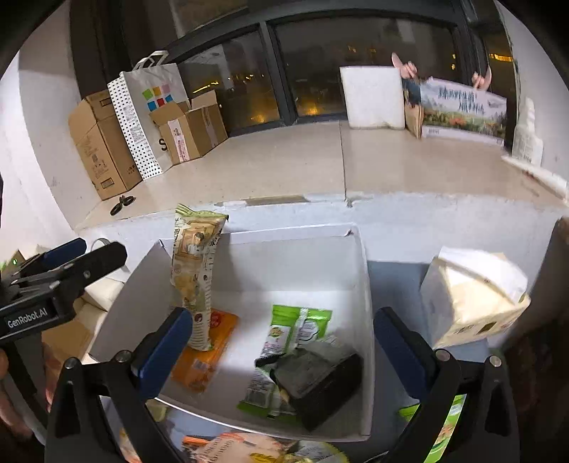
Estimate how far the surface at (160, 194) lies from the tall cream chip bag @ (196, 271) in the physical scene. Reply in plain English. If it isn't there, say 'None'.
Best guess: 32.1 cm.

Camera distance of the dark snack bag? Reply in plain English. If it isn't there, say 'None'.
It's roughly 15.2 cm from the lens.

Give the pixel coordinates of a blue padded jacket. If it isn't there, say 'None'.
None

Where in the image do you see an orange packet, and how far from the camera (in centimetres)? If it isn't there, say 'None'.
(203, 353), 25.3 cm

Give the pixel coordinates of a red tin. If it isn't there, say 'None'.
None

